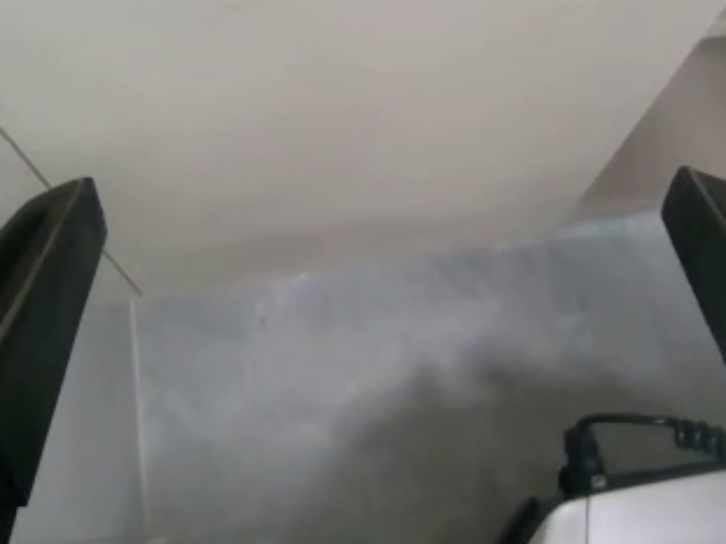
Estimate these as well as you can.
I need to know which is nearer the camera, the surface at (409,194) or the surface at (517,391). The closer one is the surface at (409,194).
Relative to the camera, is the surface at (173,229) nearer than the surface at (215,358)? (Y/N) Y
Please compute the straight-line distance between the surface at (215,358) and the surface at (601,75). Roughly 506 mm in a straight line.
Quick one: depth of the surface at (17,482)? About 94 mm from the camera.
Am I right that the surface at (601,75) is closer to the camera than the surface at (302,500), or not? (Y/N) Y
